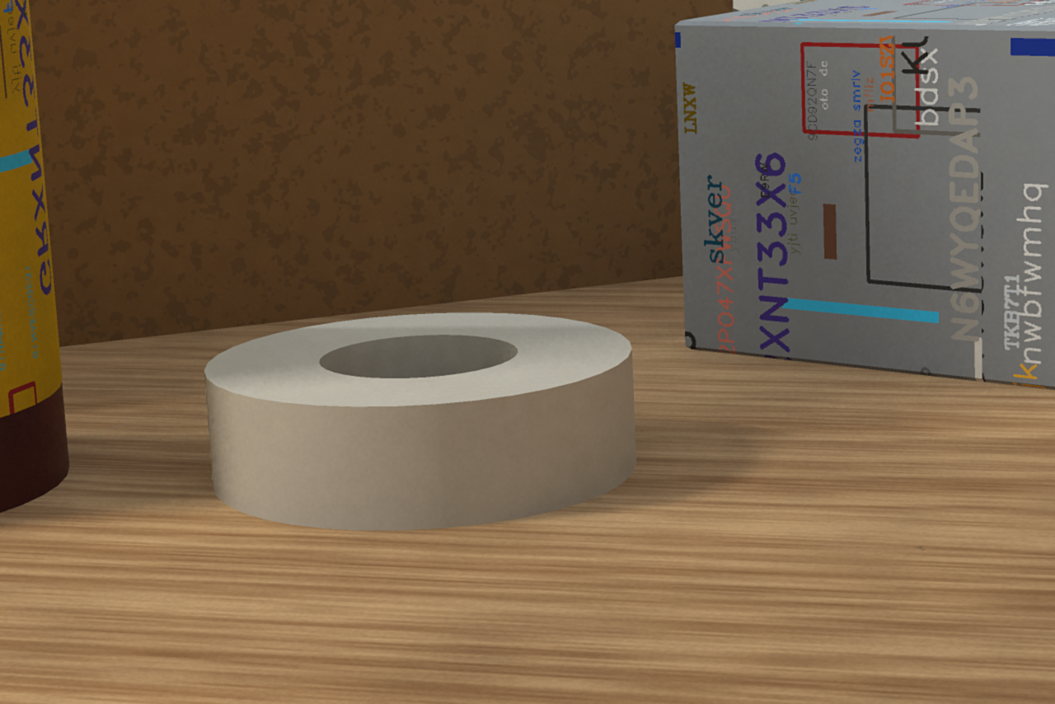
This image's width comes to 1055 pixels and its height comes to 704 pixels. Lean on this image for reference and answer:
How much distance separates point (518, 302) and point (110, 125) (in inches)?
3.77

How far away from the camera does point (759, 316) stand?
46.4cm

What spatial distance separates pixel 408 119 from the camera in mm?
523

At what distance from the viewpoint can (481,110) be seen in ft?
1.733

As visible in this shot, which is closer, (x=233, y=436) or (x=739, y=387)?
(x=233, y=436)

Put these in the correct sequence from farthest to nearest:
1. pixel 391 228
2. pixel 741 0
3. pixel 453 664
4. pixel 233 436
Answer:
1. pixel 741 0
2. pixel 391 228
3. pixel 233 436
4. pixel 453 664

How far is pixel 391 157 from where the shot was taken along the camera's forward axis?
523 millimetres

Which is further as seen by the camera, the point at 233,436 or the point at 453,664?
the point at 233,436

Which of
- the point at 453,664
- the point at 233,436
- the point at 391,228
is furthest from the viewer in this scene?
the point at 391,228

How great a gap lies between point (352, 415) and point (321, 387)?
0.014 m

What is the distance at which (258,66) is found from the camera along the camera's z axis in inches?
20.07

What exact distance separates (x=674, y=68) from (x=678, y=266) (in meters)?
0.045

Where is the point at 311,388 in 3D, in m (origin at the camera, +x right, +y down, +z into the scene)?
(-0.033, 0.006, 0.373)

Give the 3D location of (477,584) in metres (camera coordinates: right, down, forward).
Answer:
(-0.007, 0.032, 0.336)

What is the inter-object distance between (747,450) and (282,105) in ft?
0.522

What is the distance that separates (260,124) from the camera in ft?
1.680

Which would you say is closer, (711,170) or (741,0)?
(711,170)

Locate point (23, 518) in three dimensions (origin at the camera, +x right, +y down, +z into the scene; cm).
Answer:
(-7.8, 2.6, 37.9)

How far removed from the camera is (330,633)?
1.043 ft

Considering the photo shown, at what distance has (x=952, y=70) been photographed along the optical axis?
0.429m

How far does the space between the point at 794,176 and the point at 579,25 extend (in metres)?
0.096

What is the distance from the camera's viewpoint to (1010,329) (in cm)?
43.2

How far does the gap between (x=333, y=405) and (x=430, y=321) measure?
0.061 m
